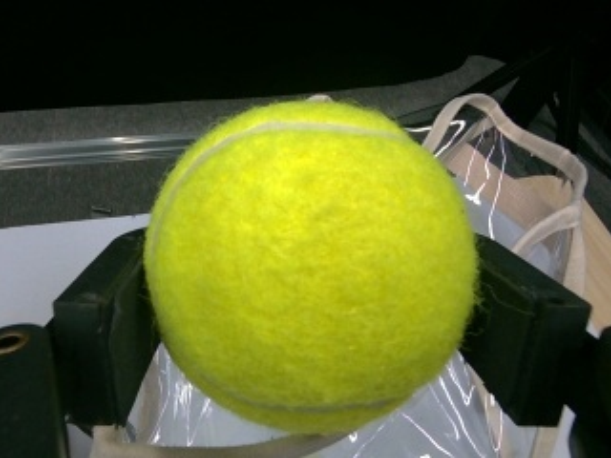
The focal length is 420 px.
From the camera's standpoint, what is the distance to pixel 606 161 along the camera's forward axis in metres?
1.412

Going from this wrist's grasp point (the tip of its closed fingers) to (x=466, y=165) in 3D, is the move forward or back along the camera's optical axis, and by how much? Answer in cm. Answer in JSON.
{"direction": "forward", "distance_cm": 23.7}

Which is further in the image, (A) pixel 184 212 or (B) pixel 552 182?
(B) pixel 552 182

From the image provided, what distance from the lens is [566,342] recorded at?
7.3cm

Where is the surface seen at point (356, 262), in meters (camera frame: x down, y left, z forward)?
(0.005, -0.008, 0.065)

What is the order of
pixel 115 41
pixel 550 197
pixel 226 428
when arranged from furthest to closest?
pixel 115 41, pixel 550 197, pixel 226 428

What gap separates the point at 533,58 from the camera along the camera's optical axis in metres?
1.258

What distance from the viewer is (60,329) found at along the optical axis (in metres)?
0.063

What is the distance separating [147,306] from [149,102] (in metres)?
1.291

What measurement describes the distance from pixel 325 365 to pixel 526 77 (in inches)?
58.22

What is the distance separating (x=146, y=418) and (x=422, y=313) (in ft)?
0.900

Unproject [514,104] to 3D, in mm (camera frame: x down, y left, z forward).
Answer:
(-400, -662, 1389)

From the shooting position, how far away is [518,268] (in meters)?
0.084

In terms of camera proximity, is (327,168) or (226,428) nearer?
(327,168)

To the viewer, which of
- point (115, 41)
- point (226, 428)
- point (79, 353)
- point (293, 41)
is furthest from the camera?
point (293, 41)

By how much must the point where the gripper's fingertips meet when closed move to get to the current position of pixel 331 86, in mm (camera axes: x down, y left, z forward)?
(-469, -83, 1249)

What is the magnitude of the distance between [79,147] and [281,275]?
1.363 meters

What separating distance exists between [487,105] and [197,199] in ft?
1.071

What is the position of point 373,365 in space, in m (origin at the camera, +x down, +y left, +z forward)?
(0.022, -0.011, 0.069)

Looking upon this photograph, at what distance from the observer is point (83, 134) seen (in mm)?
1239

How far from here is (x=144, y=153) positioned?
1261 mm

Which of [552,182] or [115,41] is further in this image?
[115,41]

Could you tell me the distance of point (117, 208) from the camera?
1166mm

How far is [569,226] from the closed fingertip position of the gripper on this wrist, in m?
0.158

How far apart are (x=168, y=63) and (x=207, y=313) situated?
3.934ft

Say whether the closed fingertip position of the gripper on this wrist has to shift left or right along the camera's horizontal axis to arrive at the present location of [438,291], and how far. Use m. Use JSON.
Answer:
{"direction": "right", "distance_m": 0.024}

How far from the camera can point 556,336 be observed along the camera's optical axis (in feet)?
0.239
